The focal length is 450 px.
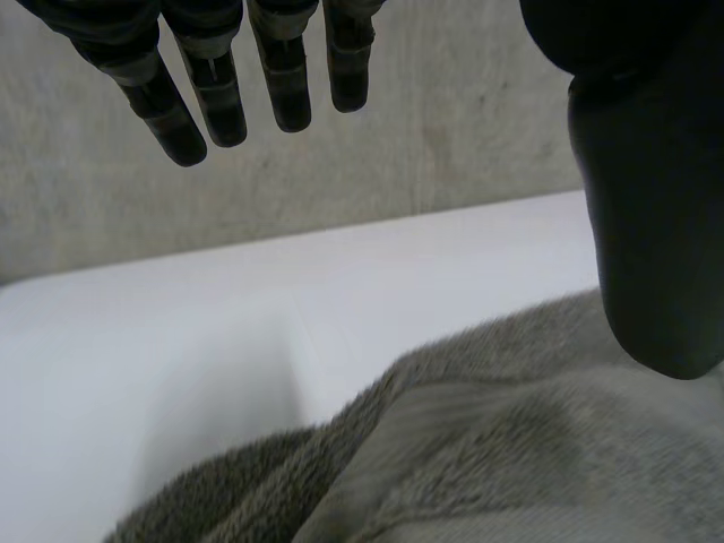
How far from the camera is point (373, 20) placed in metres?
0.54

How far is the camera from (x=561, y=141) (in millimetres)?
671

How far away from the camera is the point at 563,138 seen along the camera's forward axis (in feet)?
2.20
